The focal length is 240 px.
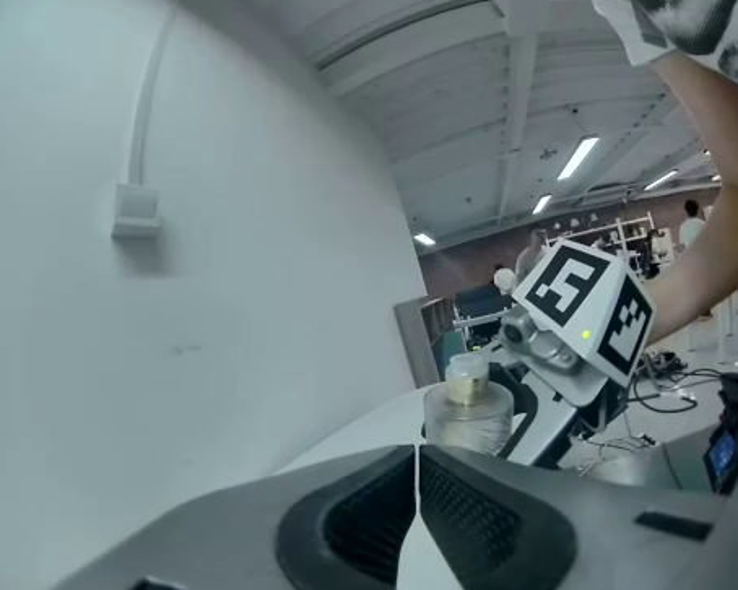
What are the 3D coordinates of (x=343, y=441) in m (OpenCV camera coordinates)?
(-0.071, 0.356, 0.546)

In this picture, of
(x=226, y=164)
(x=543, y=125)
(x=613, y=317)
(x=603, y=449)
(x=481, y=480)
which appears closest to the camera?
(x=481, y=480)

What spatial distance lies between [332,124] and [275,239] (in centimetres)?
99.6

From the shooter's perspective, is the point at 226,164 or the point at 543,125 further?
the point at 543,125

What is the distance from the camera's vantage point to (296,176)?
89.3 cm

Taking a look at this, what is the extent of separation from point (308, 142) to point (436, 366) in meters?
1.281

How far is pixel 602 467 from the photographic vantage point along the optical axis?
83.7 cm

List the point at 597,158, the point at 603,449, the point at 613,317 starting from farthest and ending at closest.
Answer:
the point at 597,158, the point at 603,449, the point at 613,317

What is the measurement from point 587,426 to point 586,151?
11.044ft

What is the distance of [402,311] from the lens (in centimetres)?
133.4

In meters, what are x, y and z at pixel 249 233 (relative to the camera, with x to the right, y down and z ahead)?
(-0.321, -0.167, 0.643)

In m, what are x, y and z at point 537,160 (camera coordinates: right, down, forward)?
(2.298, -2.006, 2.801)

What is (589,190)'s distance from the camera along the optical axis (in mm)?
3351

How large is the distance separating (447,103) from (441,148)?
2.168 feet

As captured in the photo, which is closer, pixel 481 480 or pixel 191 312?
pixel 481 480

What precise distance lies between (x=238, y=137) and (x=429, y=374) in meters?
1.331

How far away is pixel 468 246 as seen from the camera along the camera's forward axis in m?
4.360

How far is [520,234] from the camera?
4.039 meters

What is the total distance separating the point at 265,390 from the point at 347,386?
1.071ft

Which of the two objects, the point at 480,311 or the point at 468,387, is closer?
the point at 468,387

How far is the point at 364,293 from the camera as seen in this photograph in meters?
1.122

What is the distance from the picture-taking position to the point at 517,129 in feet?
6.317

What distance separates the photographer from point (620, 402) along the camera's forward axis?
10.7 centimetres
